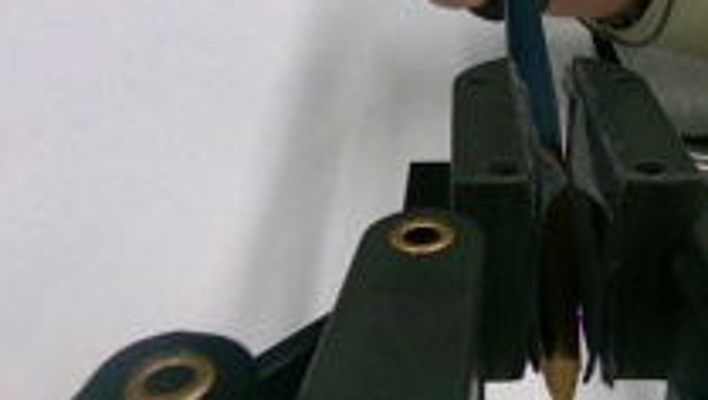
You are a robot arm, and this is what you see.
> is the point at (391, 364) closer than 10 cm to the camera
Yes.
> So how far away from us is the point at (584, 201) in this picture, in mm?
~92 mm.
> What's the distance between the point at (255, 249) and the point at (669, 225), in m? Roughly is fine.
~0.21 m.
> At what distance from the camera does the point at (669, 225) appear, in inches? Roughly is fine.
~3 in.
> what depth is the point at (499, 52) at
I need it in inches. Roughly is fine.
~15 in.
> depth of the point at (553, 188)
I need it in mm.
~95 mm.
